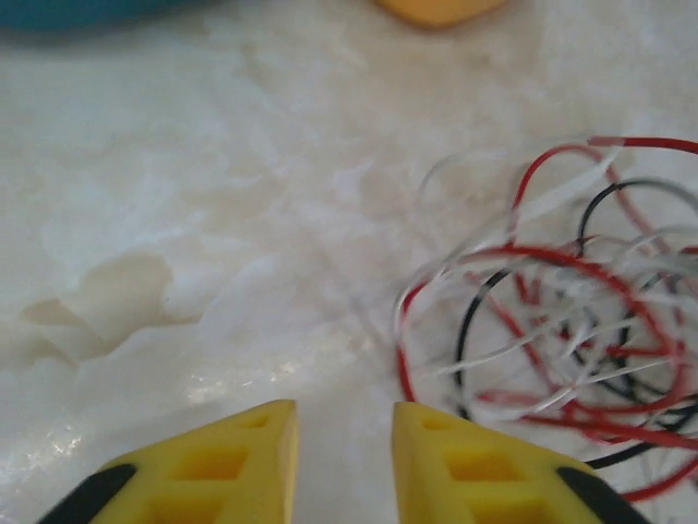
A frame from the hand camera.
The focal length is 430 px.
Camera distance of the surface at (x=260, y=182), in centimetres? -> About 15.7 cm.
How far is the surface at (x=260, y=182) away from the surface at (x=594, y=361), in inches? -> I get 6.5 in.
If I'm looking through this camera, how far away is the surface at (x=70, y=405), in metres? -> I'd say 0.115 m.
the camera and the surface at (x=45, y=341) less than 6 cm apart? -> Nope.
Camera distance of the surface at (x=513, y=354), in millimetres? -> Depth: 185 mm.
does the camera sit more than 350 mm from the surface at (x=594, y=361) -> Nope.
